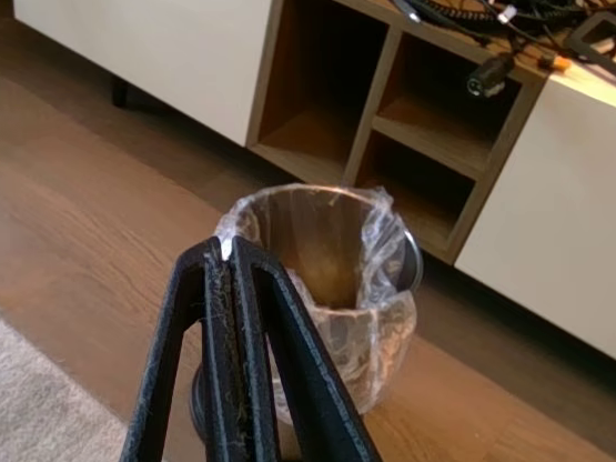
What is the depth value of the trash bin at x=331, y=258? I need it in metres.
Answer: 0.873 metres
Please estimate how far the spot at x=562, y=43 lies from the trash bin at x=331, y=258. I need it in metres.
Answer: 0.360 metres
For the log: distance between the spot at x=276, y=208 and the spot at x=72, y=338? I need it in metres.
Answer: 0.382 metres
Which is the far one, the spot at x=586, y=172 or the spot at x=433, y=335?
Answer: The spot at x=433, y=335
Verify: the spot at x=72, y=338 has smaller depth from the camera than the spot at x=472, y=280.
Answer: Yes
How far is the spot at x=562, y=43 from me, looking through this camera? I need it in metres.
Answer: 0.928 metres
The spot at x=586, y=172 is how far from the spot at x=433, y=335? I need it in metres.
Answer: 0.339 metres
What distance is the spot at x=276, y=208 from the camera at? I need it in metres.
Answer: 0.829 metres
